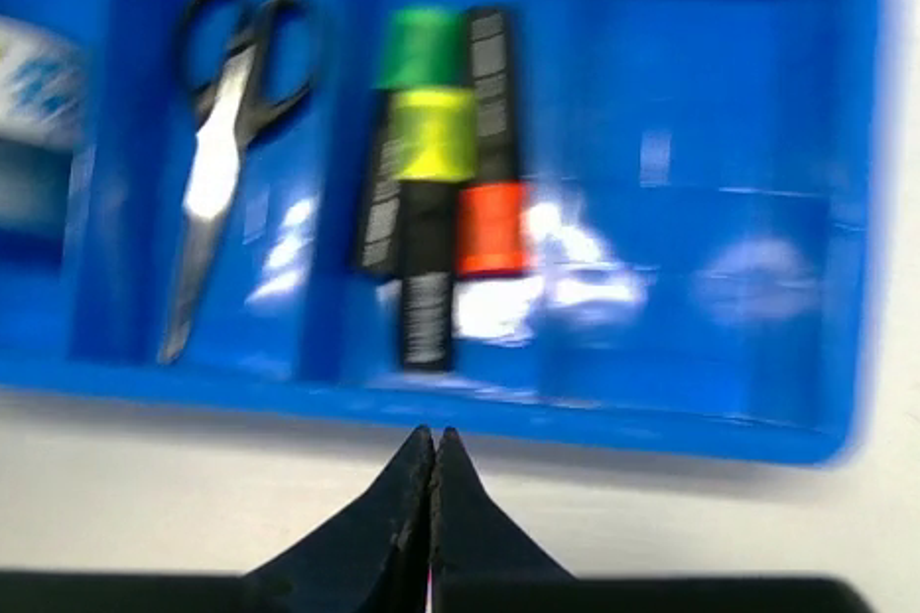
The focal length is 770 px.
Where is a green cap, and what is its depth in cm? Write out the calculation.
Position in the image: (424, 34)
Endpoints: (385, 48), (463, 48)
Apparent size = 463 - 385 = 78 px
Physical size ≈ 3.1 cm
Depth = focal length * physical size / apparent size = 770 * 3.1 / 78 = 30.6 cm
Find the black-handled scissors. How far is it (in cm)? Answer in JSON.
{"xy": [233, 111], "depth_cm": 31.4}
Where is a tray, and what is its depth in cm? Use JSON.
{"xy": [700, 14], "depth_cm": 30.5}
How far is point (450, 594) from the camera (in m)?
0.034
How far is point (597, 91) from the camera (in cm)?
30.8
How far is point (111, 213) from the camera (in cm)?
28.4
